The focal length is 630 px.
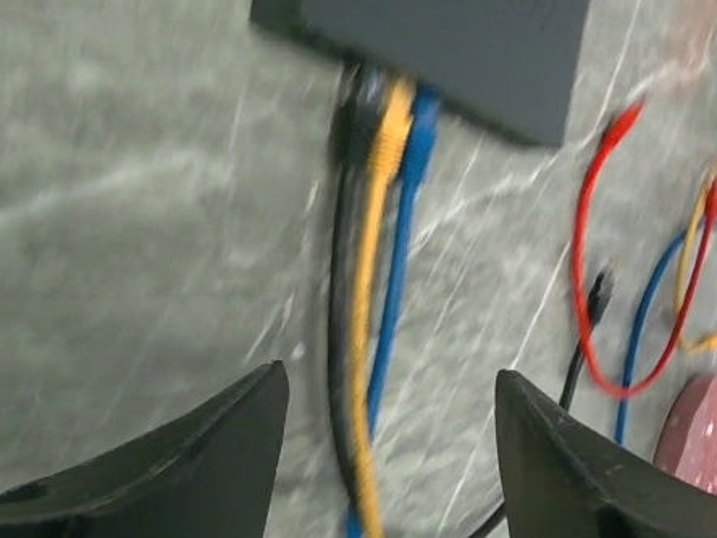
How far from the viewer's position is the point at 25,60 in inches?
6.35

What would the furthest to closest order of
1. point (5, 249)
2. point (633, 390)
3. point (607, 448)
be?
point (633, 390), point (5, 249), point (607, 448)

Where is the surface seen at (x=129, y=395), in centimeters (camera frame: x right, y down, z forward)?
(-6.7, 3.7, 19.0)

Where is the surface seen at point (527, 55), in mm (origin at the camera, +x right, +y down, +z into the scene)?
(70, -89, 263)

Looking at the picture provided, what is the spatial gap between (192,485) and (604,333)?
0.377 m

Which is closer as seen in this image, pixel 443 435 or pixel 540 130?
pixel 540 130

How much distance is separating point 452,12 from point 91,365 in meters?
0.167

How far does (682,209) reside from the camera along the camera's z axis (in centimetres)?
48.3

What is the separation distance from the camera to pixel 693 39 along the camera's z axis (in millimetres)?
449

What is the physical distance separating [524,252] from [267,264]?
0.533 feet

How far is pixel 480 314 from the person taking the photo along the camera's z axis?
31.0 centimetres

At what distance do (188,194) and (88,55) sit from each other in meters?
0.044

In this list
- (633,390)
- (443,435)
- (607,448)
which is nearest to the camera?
(607,448)

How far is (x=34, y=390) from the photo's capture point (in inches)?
6.77

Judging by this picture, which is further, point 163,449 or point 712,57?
point 712,57

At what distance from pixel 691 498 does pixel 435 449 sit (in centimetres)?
23.5

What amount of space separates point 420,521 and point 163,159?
0.208 metres

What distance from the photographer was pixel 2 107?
159 millimetres

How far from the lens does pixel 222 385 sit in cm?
21.2

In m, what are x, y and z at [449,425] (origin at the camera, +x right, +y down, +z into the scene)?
(0.045, 0.077, 0.304)

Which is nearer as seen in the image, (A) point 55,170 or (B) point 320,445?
(A) point 55,170

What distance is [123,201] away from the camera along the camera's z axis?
18.2 centimetres

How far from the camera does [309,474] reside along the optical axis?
244 mm
